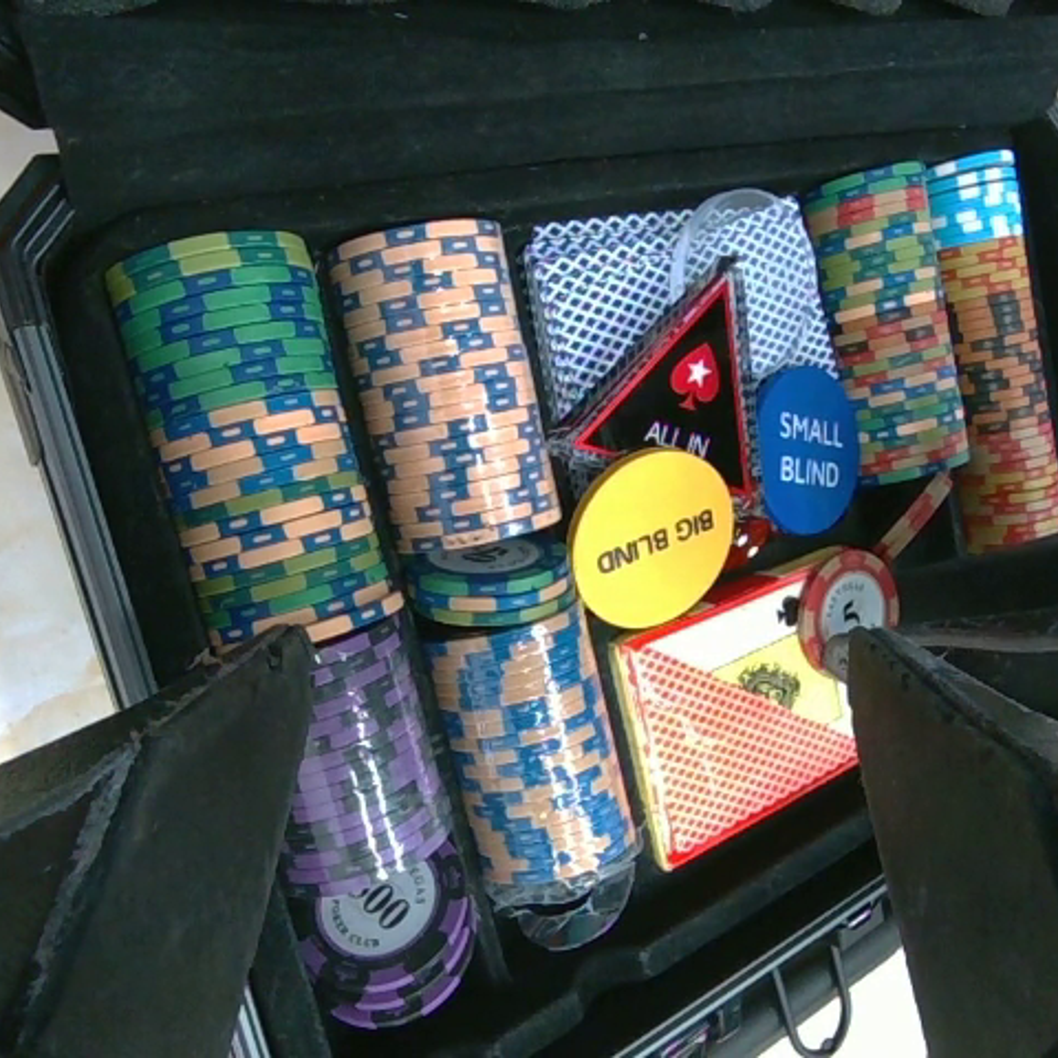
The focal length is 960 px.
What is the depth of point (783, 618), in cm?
27.4
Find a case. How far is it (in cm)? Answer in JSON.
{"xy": [331, 122], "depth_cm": 17.3}
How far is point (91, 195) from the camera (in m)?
0.158
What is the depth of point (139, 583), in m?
0.174
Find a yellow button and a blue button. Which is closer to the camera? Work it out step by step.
Yellow button: pixel (649, 530), depth ~ 23.9 cm
Blue button: pixel (805, 435), depth ~ 27.3 cm
Comparison: 23.9 < 27.3
Closer to the camera: yellow button
